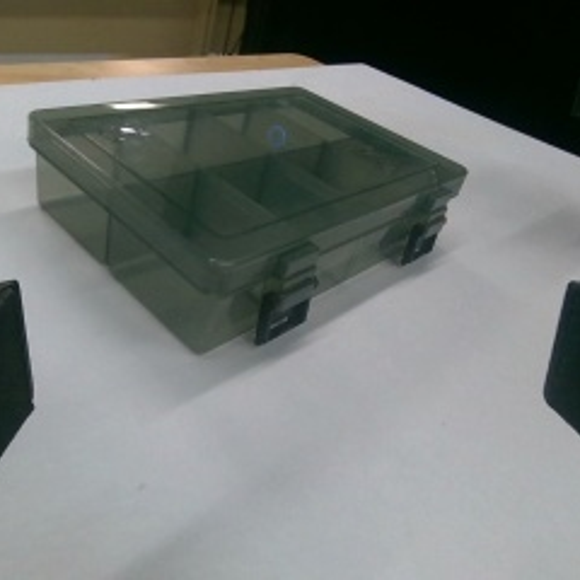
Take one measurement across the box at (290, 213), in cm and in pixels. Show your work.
Real size ≈ 19.3 cm
Endpoints: (73, 235), (450, 198)
Size in the image = √((450 − 73)² + (235 − 198)²) = 379 px
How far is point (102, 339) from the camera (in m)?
0.199
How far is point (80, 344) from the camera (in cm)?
19.5
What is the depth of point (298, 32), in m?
1.426
